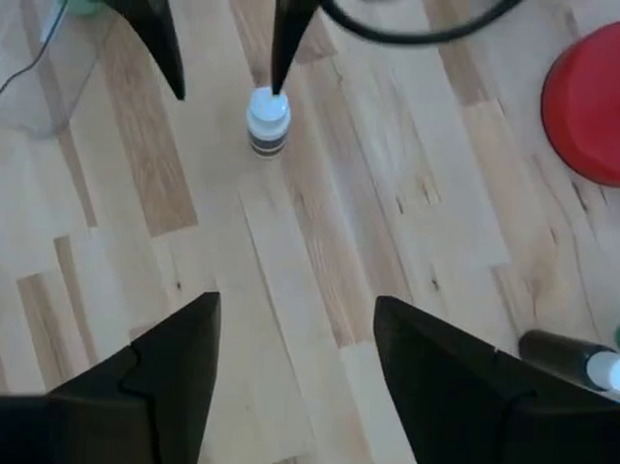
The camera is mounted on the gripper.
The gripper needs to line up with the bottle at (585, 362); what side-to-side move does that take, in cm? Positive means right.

22.6

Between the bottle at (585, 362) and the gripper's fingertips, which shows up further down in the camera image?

the bottle at (585, 362)

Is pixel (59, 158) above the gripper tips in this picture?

yes

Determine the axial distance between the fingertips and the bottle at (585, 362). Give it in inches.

6.4

